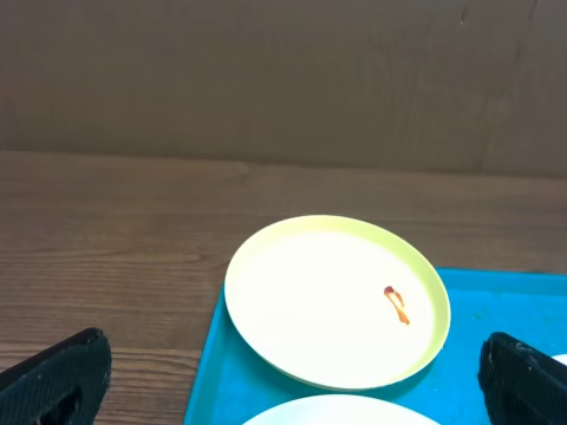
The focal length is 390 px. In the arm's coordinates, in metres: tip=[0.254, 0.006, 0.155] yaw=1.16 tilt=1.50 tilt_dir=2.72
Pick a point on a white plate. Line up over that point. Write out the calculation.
White plate: at (339, 406)
Going straight down, the gripper lands: below the image
Gap right in the image ≈ 0.038 m
Gap up in the image ≈ 0.080 m
Image right, in the arm's axes = (cos(yaw), sin(yaw)) = (cos(1.16), sin(1.16)) = (0.399, 0.917)
Image up, in the arm's axes = (-sin(yaw), cos(yaw)) = (-0.917, 0.399)
Move = gap right * image right + gap up * image up = 0.038 * (0.399, 0.917) + 0.080 * (-0.917, 0.399) = (-0.058, 0.067) m
Goal = tip + move = (0.254, 0.006) + (-0.058, 0.067) = (0.196, 0.073) m
Distance to move = sqrt((-0.058)^2 + 0.067^2) = 0.089 m
Already lined up (within 0.02 m)? 0.089 >= 0.02, so no
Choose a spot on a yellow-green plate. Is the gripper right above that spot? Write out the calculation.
Yellow-green plate: at (315, 267)
Going straight down, the gripper lands: below the image
Gap right in the image ≈ 0.030 m
Gap up in the image ≈ 0.222 m
Image right, in the arm's axes = (cos(yaw), sin(yaw)) = (cos(1.16), sin(1.16)) = (0.399, 0.917)
Image up, in the arm's axes = (-sin(yaw), cos(yaw)) = (-0.917, 0.399)
Move = gap right * image right + gap up * image up = 0.030 * (0.399, 0.917) + 0.222 * (-0.917, 0.399) = (-0.192, 0.116) m
Goal = tip + move = (0.254, 0.006) + (-0.192, 0.116) = (0.062, 0.122) m
Distance to move = sqrt((-0.192)^2 + 0.116^2) = 0.224 m
Lined up (within 0.02 m)? 0.224 >= 0.02, so no
